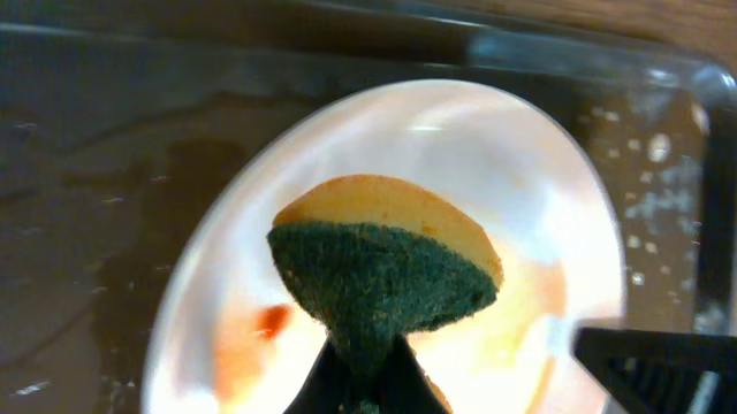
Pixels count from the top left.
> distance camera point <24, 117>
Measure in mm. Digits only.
94
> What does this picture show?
A black gripper holds a yellow and dark green sponge over a white plate with orange-red stains, which sits in a wet, dark tray.
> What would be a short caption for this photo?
Gripper wiping a stained plate
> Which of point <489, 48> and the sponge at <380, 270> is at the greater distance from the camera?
point <489, 48>
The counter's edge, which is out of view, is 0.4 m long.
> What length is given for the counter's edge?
0.4 m
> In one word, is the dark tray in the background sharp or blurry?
Blurry
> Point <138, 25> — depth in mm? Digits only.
103
